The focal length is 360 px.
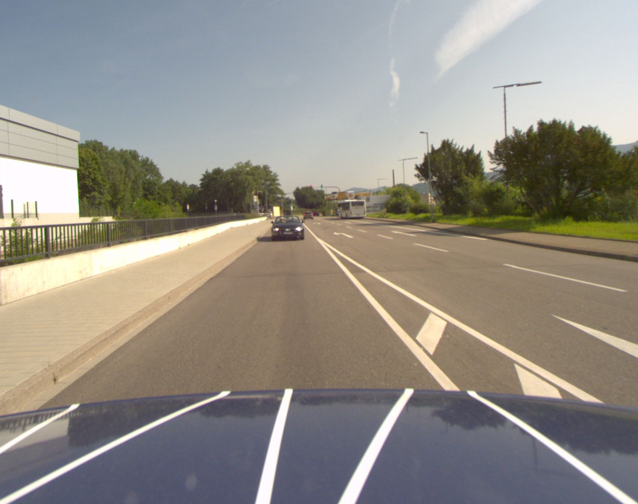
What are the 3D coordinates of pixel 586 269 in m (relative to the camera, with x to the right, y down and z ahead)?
(6.73, 0.36, 9.78)

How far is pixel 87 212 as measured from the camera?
28564mm

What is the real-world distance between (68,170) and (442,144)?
33.9 m

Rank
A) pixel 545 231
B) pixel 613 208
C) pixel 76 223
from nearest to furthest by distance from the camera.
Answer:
pixel 545 231
pixel 613 208
pixel 76 223

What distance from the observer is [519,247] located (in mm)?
14806

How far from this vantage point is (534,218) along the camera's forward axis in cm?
2413

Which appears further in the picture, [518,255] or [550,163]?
[550,163]

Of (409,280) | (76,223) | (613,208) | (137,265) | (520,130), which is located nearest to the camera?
(409,280)

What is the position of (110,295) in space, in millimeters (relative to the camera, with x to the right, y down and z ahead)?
(-4216, 860, 6969)

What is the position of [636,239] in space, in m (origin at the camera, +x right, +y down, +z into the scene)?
(10.61, -0.52, 13.02)

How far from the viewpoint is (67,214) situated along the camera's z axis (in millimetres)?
25167

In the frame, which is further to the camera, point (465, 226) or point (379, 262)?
point (465, 226)

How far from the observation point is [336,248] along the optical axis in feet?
51.3

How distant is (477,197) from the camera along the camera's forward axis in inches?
1230

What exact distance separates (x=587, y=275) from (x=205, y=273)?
9.27 m

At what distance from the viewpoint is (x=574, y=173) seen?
19841 millimetres

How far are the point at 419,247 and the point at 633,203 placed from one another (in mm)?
10723

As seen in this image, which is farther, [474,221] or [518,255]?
[474,221]

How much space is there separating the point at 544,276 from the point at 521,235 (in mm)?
9963

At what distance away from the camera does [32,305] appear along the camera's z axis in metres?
6.30

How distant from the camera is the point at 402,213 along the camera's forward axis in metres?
53.6

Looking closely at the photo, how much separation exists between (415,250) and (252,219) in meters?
34.4

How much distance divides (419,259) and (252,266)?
535 centimetres
